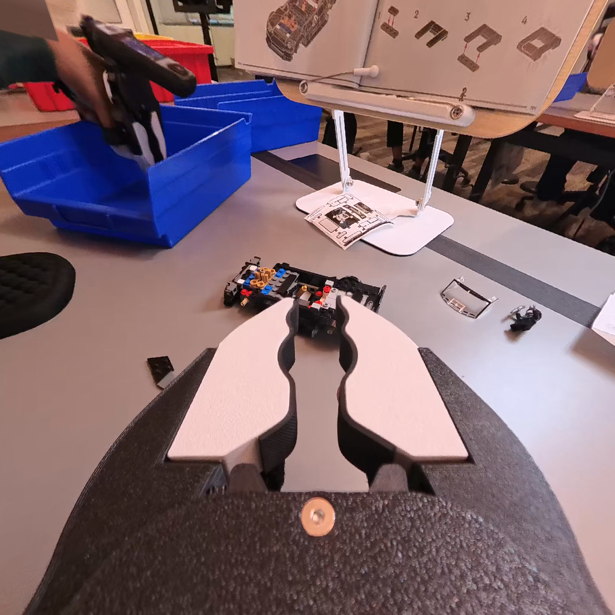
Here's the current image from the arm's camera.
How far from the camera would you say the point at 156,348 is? approximately 26.8 cm
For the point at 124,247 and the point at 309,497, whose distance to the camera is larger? the point at 124,247
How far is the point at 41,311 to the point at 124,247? approximately 13.2 cm
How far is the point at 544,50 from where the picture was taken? approximately 24.9 cm
